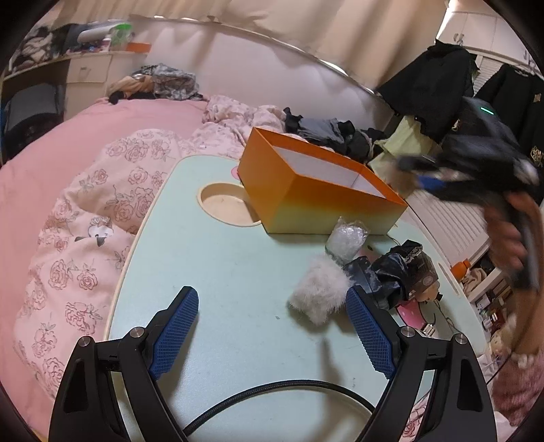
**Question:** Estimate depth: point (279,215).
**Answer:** 19.3cm

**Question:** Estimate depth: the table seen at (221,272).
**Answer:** 14.8cm

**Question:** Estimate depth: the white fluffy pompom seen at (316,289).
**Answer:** 12.5cm

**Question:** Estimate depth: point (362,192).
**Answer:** 20.9cm

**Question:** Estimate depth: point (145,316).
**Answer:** 9.9cm

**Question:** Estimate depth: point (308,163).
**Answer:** 31.1cm

